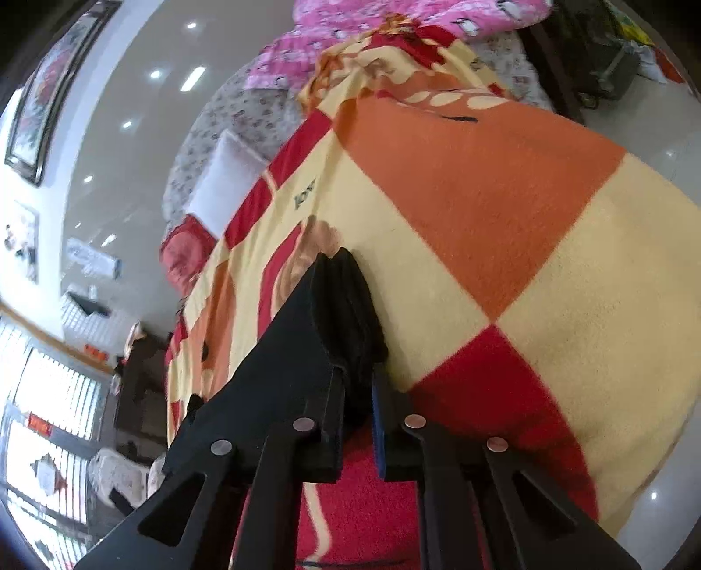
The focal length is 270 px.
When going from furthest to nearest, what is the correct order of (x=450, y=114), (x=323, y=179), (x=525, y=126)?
1. (x=323, y=179)
2. (x=450, y=114)
3. (x=525, y=126)

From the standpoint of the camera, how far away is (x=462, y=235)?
0.123 meters

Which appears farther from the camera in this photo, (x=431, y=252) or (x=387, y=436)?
(x=431, y=252)

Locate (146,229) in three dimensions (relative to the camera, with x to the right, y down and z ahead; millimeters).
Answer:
(-1313, -447, 1271)

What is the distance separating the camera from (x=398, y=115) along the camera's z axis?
0.602 feet

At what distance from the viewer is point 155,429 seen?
5.310 ft

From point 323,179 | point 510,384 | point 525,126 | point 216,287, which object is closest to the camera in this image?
point 510,384

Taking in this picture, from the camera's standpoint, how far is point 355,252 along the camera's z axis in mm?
191

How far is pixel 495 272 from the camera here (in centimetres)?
10.4

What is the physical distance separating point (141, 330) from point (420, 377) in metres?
2.385

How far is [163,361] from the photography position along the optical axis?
189.9cm

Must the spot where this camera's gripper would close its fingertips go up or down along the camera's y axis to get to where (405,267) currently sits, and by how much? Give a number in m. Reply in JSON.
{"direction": "up", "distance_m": 0.055}

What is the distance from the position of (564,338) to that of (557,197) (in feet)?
0.196

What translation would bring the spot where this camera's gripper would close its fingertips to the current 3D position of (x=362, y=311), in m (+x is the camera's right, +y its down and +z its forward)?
(0.002, -0.031, 0.022)

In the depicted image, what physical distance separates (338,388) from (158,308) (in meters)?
2.171

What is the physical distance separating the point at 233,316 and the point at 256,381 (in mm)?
207

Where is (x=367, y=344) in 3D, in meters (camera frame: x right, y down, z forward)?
(0.006, 0.022, 0.135)

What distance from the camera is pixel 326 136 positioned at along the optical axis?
0.302m

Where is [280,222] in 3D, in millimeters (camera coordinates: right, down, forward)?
(-101, -105, 342)

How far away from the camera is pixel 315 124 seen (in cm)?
32.3

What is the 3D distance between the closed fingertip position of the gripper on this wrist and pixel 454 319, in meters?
0.053

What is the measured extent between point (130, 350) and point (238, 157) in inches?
69.44

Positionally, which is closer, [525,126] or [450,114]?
[525,126]

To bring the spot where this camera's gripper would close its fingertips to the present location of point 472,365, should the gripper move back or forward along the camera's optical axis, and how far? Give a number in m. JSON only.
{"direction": "back", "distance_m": 0.028}

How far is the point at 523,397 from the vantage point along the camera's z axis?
3.14 inches

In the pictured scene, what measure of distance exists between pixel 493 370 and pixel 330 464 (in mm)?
69

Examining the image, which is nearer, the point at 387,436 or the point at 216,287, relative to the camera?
the point at 387,436
